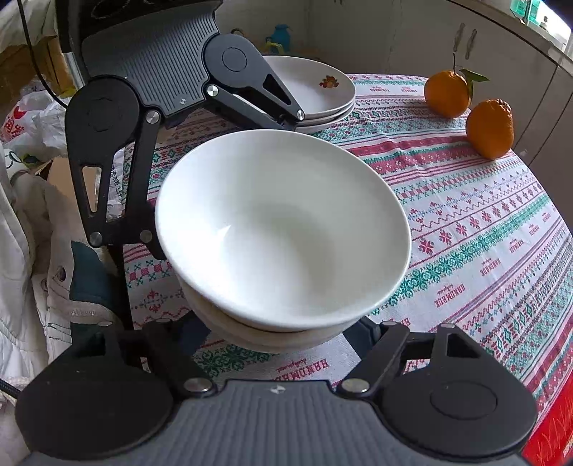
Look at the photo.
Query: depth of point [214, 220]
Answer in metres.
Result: 0.131 m
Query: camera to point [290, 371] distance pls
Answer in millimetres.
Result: 163 mm
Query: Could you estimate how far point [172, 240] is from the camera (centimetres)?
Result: 8.9 cm
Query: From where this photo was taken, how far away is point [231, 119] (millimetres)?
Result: 154 mm
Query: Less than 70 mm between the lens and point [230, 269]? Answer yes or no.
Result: No
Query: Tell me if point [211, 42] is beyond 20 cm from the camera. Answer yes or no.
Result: No
